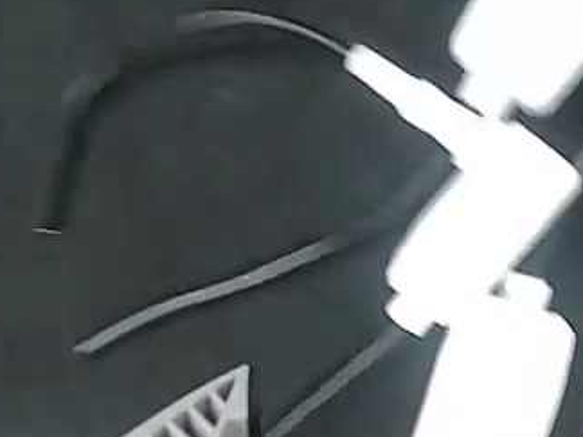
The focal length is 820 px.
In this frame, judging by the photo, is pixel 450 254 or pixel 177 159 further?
pixel 177 159

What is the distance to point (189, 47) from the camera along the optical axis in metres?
0.23

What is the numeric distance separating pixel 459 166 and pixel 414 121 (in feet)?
0.05

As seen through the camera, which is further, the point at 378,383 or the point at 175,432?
the point at 378,383

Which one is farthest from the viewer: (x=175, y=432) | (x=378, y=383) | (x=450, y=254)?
(x=378, y=383)

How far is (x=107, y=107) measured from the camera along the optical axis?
23.1 centimetres

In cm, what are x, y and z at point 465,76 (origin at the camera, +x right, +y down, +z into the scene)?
(4.5, -3.7, 21.6)

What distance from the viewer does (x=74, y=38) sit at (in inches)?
9.15

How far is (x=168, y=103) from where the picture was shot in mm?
229

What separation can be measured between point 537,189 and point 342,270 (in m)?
0.06

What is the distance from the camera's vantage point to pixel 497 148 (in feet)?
0.63

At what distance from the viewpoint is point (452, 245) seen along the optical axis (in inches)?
7.63

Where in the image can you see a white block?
[493,403]

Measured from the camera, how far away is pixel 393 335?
0.720 feet

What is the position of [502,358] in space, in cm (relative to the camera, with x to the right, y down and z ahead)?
(5.1, 3.4, 19.6)

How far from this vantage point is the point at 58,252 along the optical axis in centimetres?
23.5

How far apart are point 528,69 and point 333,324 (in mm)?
83
